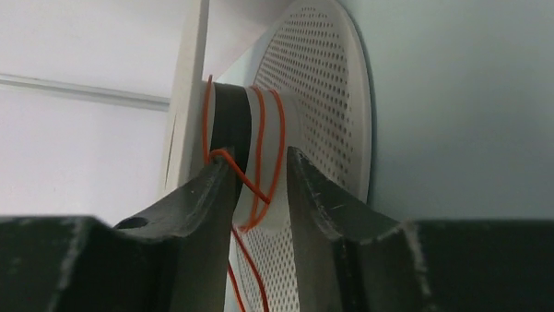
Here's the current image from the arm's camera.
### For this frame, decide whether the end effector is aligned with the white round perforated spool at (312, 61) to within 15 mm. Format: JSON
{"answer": false}

